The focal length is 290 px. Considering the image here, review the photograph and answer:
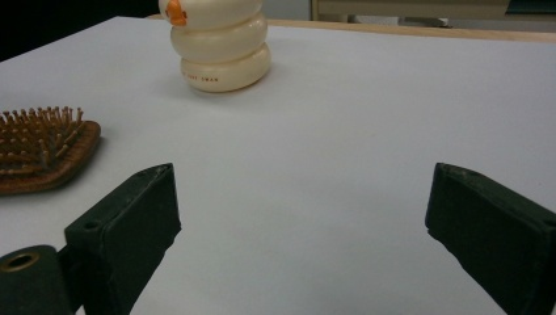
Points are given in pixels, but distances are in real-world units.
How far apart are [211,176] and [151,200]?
13.9 centimetres

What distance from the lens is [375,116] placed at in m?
0.253

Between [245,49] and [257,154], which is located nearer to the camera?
[257,154]

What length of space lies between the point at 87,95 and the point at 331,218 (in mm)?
333

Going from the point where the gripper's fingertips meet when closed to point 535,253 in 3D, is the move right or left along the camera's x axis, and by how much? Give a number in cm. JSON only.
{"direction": "right", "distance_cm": 4.7}

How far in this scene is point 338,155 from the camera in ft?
0.720

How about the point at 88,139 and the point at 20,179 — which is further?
the point at 88,139

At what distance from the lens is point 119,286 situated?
65mm

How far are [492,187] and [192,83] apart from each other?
0.287 meters

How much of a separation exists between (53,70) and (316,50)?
385mm

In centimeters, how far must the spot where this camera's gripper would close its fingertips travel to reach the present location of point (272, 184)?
9.4

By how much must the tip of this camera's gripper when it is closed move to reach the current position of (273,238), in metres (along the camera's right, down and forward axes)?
(-0.011, 0.040, 0.060)

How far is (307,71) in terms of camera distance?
1.079ft

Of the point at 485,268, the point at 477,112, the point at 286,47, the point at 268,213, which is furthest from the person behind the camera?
the point at 286,47

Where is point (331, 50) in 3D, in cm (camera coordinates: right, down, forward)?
(7.0, -13.8, 36.5)

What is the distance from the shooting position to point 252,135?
0.250m

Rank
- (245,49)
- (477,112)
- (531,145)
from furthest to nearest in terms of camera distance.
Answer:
(245,49) → (477,112) → (531,145)

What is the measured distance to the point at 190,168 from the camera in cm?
22.6

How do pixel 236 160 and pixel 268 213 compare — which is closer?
pixel 268 213

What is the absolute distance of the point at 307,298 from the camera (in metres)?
0.144

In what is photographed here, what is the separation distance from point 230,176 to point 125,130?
135 millimetres

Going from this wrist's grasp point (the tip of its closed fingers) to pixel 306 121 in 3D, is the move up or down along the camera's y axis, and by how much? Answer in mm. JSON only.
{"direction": "up", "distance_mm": 41}

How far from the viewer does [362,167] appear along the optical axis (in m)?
0.208

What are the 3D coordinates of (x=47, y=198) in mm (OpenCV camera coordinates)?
(-176, 31, 217)

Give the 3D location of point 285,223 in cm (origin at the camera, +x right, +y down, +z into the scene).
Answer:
(0.5, 4.1, 17.9)

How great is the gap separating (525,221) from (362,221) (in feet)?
0.372

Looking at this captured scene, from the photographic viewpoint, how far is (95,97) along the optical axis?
0.336 meters
